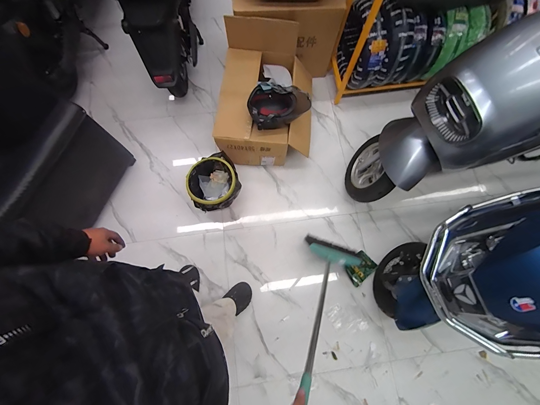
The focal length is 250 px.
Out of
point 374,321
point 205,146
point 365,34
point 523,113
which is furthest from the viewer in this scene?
point 205,146

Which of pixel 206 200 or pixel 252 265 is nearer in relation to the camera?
pixel 206 200

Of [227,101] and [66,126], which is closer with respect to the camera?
[66,126]

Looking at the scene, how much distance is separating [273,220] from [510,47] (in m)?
1.16

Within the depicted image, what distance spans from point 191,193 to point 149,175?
42.9 cm

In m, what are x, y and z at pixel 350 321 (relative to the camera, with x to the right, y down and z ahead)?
(0.422, 0.621, 1.315)

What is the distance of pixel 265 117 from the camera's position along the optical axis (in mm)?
1217

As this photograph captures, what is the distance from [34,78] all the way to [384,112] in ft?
6.60

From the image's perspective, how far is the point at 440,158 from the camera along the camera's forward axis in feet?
3.39

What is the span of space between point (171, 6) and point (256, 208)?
1.01 meters

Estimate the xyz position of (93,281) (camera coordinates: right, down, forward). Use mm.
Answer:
(-205, 92, 294)

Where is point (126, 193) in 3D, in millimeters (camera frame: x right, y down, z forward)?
(-858, -54, 1510)

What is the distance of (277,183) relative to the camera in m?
1.48

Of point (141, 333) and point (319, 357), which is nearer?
point (141, 333)

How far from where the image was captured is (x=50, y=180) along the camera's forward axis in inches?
41.46

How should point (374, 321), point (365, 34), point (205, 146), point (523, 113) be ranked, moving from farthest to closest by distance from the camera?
point (205, 146) → point (374, 321) → point (365, 34) → point (523, 113)

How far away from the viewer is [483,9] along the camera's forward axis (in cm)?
122.3

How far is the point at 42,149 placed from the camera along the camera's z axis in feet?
3.22

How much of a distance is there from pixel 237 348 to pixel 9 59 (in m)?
1.86

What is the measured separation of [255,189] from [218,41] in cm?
109.5

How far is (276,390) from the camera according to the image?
1246 mm

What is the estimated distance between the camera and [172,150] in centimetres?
155.7

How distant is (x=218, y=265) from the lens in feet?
4.59
